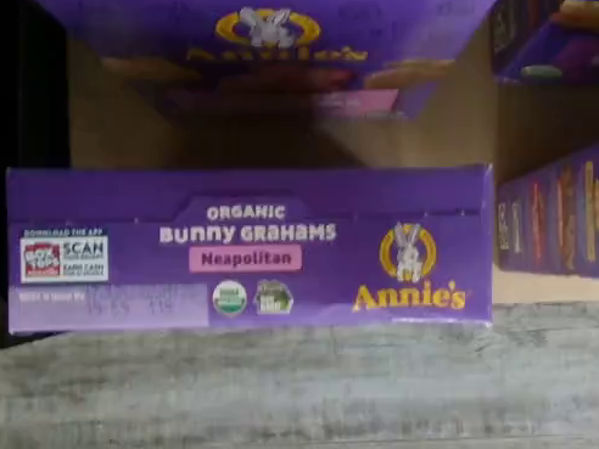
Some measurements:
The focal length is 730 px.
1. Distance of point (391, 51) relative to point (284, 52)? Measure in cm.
Approximately 3.8 centimetres.
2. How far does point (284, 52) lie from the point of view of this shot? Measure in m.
Approximately 0.264 metres.
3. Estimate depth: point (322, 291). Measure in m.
Approximately 0.203 metres.
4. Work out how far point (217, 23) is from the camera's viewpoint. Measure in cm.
Approximately 23.5 centimetres.
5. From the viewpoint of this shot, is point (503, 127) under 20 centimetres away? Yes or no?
No.
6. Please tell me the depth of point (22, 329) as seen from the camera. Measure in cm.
Approximately 20.6 centimetres.
